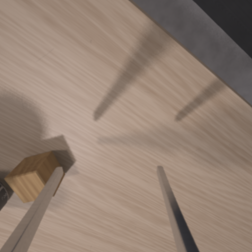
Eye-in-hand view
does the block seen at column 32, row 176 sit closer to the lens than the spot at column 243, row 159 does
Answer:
Yes
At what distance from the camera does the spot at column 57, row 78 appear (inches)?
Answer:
4.8 in from the camera.
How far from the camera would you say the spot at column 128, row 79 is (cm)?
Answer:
12.3 cm or so.
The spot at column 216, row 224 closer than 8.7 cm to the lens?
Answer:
No
